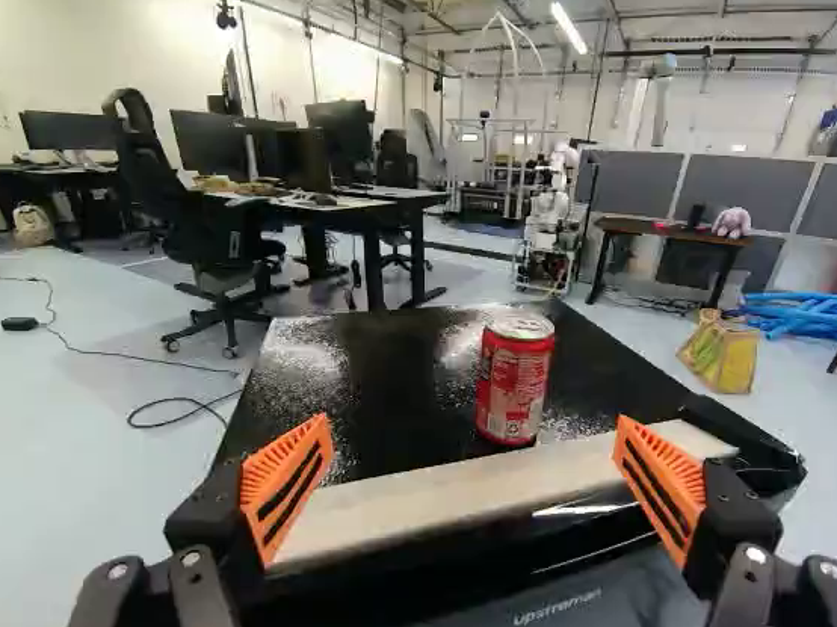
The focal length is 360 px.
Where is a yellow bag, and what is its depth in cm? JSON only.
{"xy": [722, 351], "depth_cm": 189.7}
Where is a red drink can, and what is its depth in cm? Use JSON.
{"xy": [512, 381], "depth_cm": 27.8}
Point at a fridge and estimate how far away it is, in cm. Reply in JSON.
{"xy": [405, 366], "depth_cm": 43.0}
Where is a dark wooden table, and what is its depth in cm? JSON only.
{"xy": [662, 231], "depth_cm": 266.4}
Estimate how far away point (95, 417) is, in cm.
141.7
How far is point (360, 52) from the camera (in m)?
6.31
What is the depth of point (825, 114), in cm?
570.4
